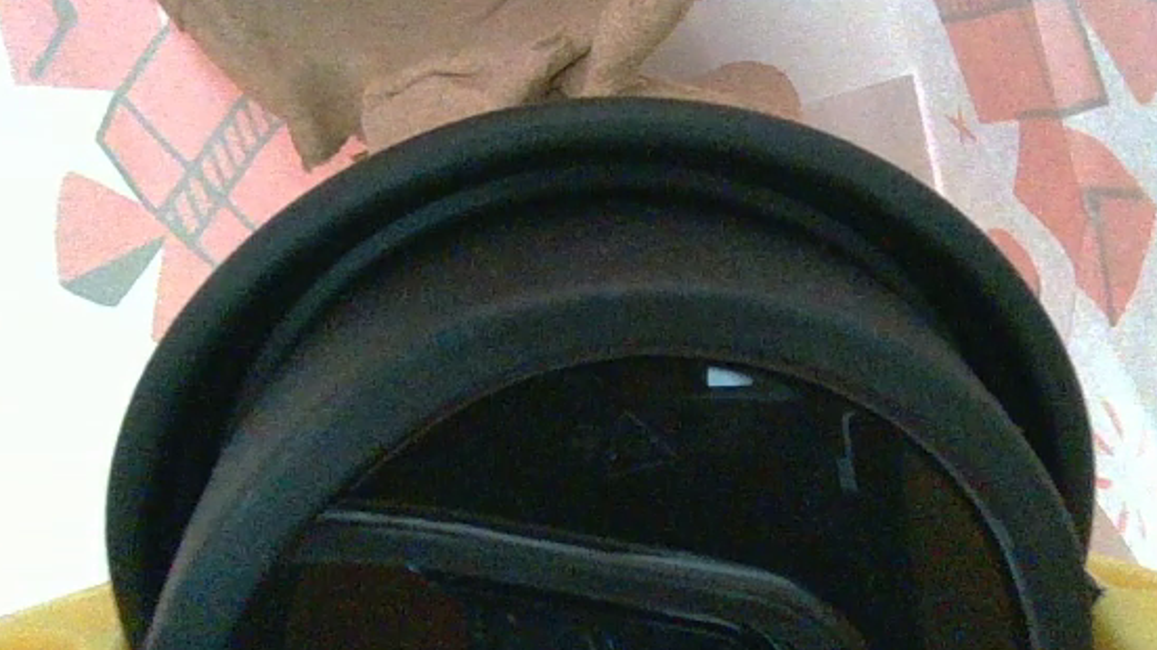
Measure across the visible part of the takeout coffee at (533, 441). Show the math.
Physical size ≈ 9.2 cm
Opposite edges: (120, 441), (1088, 441)
Apparent size = 1088 - 120 = 968 px
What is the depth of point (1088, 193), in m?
0.175
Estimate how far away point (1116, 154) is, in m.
0.171
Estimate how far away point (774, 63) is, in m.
0.171
